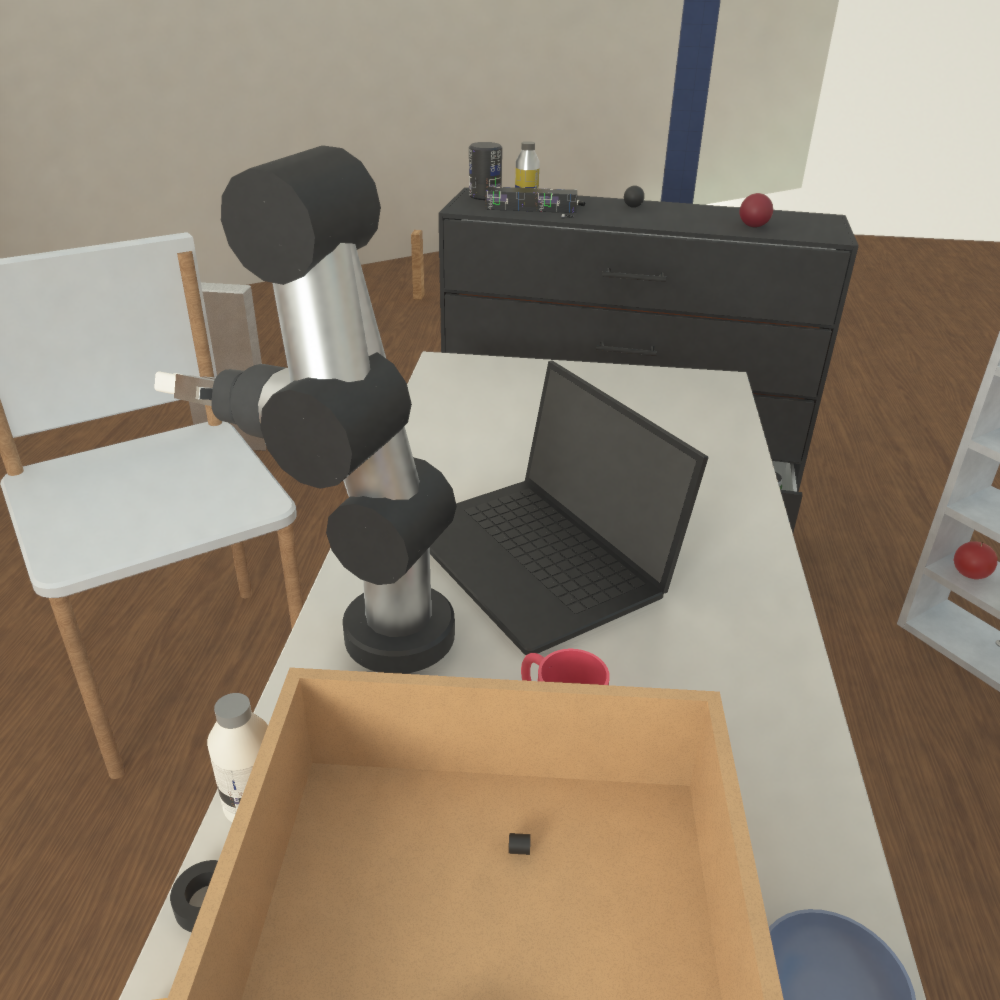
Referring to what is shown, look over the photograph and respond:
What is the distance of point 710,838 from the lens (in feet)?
2.47

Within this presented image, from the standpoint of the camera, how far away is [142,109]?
331.1 centimetres

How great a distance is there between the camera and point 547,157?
438.6 cm

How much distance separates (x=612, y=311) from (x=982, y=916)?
4.248 ft

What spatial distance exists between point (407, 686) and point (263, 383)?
12.59 inches

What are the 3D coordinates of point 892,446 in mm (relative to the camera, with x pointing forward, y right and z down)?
(2734, 1228, -167)

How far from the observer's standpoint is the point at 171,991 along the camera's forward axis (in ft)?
1.87

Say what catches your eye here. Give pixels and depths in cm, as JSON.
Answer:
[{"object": "cap", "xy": [519, 843], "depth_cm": 78.1}]

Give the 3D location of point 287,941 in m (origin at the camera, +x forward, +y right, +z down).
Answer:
(0.719, -0.175, 0.363)

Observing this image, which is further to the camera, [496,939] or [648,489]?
[648,489]

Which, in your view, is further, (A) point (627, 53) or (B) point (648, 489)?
(A) point (627, 53)

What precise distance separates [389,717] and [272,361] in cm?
256.0

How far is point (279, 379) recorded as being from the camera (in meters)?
0.83

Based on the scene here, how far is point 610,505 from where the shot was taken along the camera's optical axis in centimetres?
115.4

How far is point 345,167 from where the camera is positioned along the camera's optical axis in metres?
0.78

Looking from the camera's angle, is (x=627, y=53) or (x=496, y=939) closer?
(x=496, y=939)

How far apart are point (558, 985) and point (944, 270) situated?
4336mm

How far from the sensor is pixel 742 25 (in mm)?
4660
